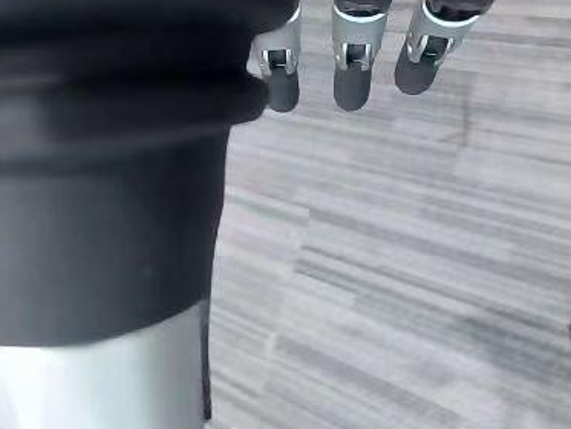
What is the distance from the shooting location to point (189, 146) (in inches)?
2.49

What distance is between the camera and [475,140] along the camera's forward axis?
55.7cm

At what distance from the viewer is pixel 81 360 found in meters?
0.064

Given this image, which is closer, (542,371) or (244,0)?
(244,0)

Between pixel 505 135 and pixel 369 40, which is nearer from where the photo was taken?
pixel 369 40

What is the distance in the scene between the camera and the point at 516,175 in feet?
1.767

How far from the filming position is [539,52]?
52.1 cm

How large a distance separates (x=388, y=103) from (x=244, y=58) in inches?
23.08

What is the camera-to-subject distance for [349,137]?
651mm

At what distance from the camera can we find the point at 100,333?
64 millimetres

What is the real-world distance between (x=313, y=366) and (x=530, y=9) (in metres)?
0.546

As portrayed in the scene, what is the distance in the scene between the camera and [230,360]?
75.7cm

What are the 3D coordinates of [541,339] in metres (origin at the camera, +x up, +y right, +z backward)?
(-0.147, 0.302, -0.544)

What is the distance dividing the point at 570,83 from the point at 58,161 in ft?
1.928

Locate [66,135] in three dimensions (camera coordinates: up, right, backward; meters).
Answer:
(0.009, -0.024, -0.051)

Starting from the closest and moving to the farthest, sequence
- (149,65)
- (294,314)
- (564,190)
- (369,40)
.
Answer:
1. (149,65)
2. (369,40)
3. (564,190)
4. (294,314)

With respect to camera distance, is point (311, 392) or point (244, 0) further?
point (311, 392)

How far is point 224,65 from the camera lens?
63 mm

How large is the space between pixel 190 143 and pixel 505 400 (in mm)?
618

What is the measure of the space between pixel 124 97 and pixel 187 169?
0.048 feet

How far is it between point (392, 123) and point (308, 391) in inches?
15.86

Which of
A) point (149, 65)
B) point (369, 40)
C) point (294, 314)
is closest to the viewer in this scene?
point (149, 65)

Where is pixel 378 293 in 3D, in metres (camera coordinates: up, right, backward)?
(-0.108, 0.128, -0.634)
